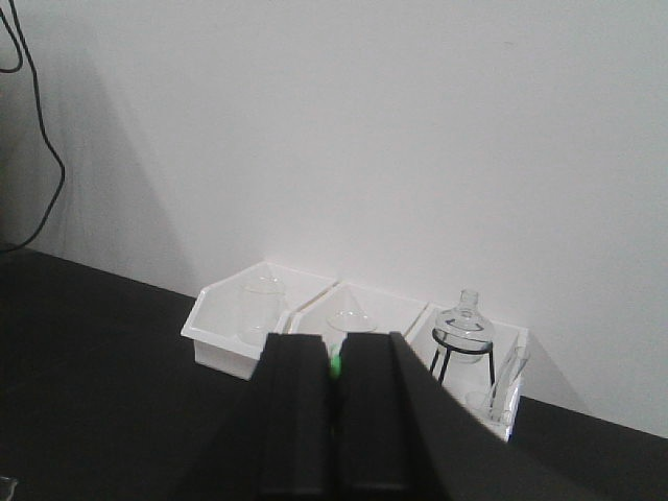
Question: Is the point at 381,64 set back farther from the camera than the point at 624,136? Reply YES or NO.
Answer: YES

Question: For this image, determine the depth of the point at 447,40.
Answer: I'd estimate 0.77 metres.

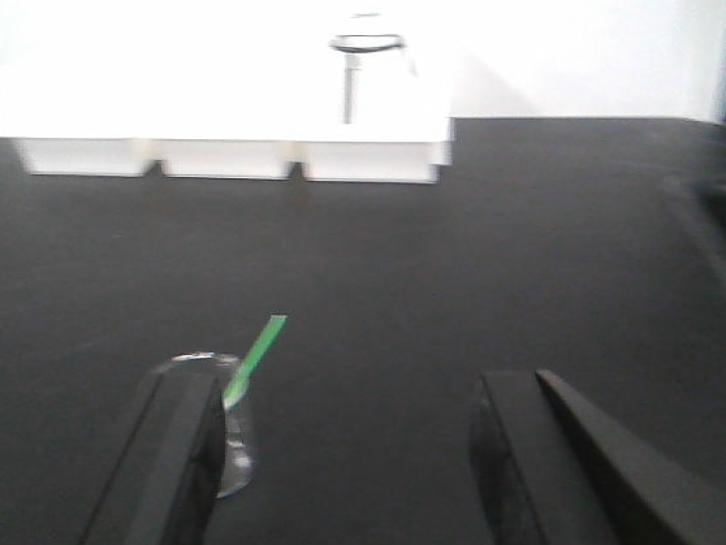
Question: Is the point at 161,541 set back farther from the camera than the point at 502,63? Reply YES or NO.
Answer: NO

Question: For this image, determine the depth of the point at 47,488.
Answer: I'd estimate 0.34 metres.

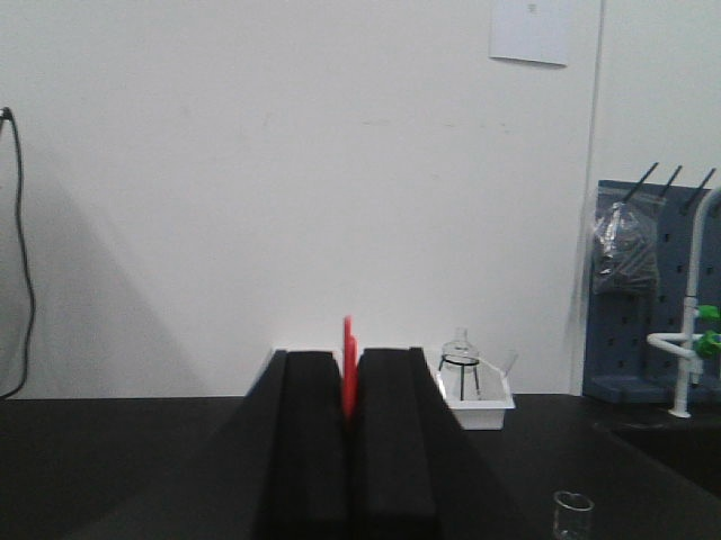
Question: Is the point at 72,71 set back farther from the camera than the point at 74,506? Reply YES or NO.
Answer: YES

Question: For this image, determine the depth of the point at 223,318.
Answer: I'd estimate 1.20 metres.

